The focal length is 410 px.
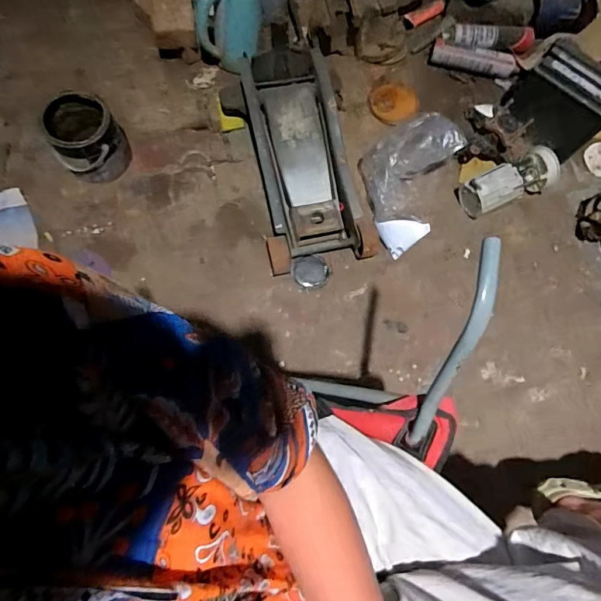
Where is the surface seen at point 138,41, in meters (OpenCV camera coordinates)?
(-0.468, -0.751, 1.188)

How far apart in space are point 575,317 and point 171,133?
1158mm

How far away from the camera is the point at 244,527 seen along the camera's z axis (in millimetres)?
327

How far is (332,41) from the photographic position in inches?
47.40

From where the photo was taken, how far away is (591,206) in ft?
3.505

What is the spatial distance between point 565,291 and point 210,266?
90.1 cm

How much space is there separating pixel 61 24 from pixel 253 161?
0.719 metres

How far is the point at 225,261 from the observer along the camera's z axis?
3.318ft

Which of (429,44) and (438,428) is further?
(429,44)

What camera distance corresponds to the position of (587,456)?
36.61 inches

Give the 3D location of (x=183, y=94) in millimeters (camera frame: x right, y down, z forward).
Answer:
(-333, -585, 1163)

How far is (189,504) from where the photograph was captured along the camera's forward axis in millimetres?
260

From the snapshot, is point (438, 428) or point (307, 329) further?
point (307, 329)

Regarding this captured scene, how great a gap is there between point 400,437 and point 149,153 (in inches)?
36.93

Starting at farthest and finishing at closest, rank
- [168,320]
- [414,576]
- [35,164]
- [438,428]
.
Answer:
1. [35,164]
2. [438,428]
3. [414,576]
4. [168,320]

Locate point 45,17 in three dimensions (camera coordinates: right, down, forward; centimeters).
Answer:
(-73.9, -82.1, 118.8)

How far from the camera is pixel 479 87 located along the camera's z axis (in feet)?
4.012

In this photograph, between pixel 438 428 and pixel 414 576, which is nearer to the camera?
pixel 414 576

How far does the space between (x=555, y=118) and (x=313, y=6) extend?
761 millimetres

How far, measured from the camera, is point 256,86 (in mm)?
1069

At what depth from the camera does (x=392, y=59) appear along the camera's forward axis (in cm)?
121.8

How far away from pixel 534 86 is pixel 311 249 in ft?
2.376

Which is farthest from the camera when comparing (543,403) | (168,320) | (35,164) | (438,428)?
(35,164)
